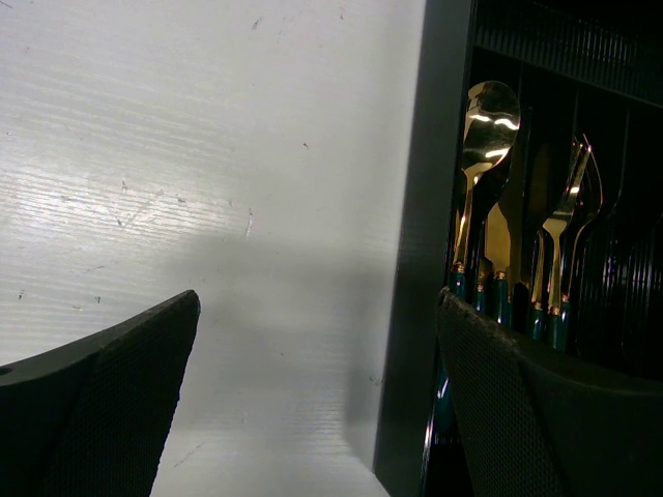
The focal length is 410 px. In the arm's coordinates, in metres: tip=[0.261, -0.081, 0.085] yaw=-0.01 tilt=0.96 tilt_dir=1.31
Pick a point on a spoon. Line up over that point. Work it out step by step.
Spoon: pixel (487, 136)
Where the gripper would land: (274, 287)
Error right in the image ≈ 0.099 m
Error up in the image ≈ 0.079 m
Image right, in the arm's axes = (cos(yaw), sin(yaw)) = (cos(-0.01), sin(-0.01)) = (1.000, -0.010)
Image up, in the arm's axes = (-sin(yaw), cos(yaw)) = (0.010, 1.000)
Move = error right * image right + error up * image up = 0.099 * (1.000, -0.010) + 0.079 * (0.010, 1.000) = (0.100, 0.078) m
New position = tip + move = (0.261, -0.081) + (0.100, 0.078) = (0.361, -0.003) m
Distance to move = sqrt(0.100^2 + 0.078^2) = 0.127 m
Lined up before the move (within 0.02 m)? 0.127 >= 0.02, so no
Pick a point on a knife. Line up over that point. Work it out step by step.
Knife: pixel (499, 244)
Where the gripper would land: (274, 287)
Error right in the image ≈ 0.138 m
Error up in the image ≈ 0.025 m
Image right, in the arm's axes = (cos(yaw), sin(yaw)) = (cos(-0.01), sin(-0.01)) = (1.000, -0.010)
Image up, in the arm's axes = (-sin(yaw), cos(yaw)) = (0.010, 1.000)
Move = error right * image right + error up * image up = 0.138 * (1.000, -0.010) + 0.025 * (0.010, 1.000) = (0.138, 0.024) m
New position = tip + move = (0.261, -0.081) + (0.138, 0.024) = (0.399, -0.057) m
Distance to move = sqrt(0.138^2 + 0.024^2) = 0.140 m
Lined up before the move (within 0.02 m)? 0.140 >= 0.02, so no
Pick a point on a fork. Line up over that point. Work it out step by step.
Fork: pixel (558, 224)
Where the gripper would land: (274, 287)
Error right in the image ≈ 0.182 m
Error up in the image ≈ 0.040 m
Image right, in the arm's axes = (cos(yaw), sin(yaw)) = (cos(-0.01), sin(-0.01)) = (1.000, -0.010)
Image up, in the arm's axes = (-sin(yaw), cos(yaw)) = (0.010, 1.000)
Move = error right * image right + error up * image up = 0.182 * (1.000, -0.010) + 0.040 * (0.010, 1.000) = (0.182, 0.038) m
New position = tip + move = (0.261, -0.081) + (0.182, 0.038) = (0.443, -0.043) m
Distance to move = sqrt(0.182^2 + 0.038^2) = 0.186 m
Lined up before the move (within 0.02 m)? 0.186 >= 0.02, so no
